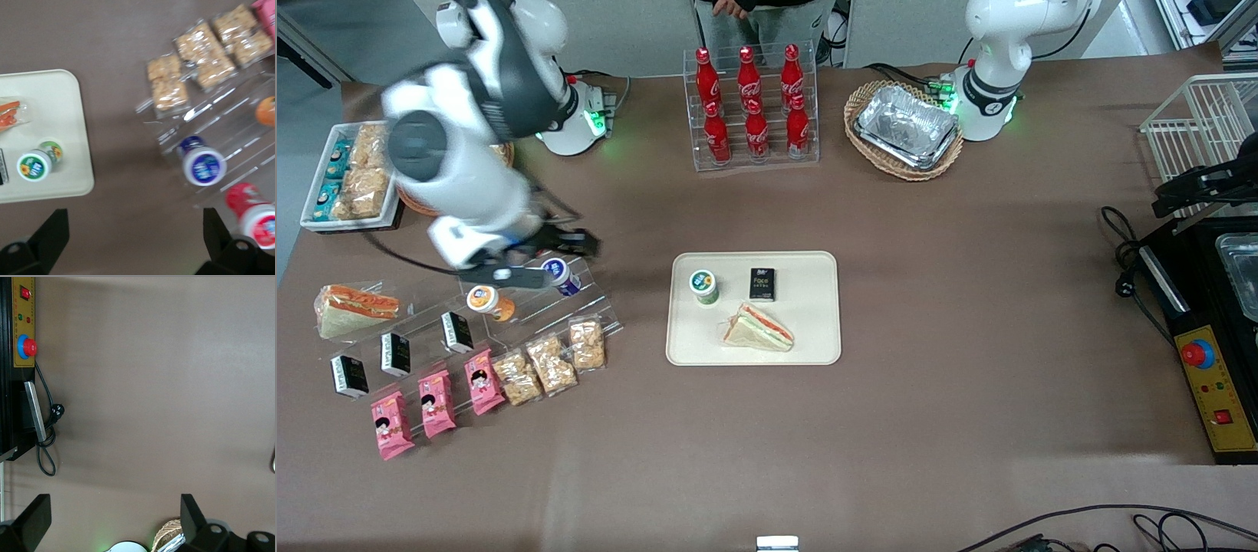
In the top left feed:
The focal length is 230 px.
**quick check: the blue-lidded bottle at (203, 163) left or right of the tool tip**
right

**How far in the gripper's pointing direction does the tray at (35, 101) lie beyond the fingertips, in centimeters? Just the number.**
31.2

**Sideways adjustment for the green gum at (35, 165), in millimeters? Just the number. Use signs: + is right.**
-196

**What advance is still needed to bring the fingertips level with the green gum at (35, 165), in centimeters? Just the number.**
24.2

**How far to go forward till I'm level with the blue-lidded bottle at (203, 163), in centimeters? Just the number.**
16.5

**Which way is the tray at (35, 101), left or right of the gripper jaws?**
left

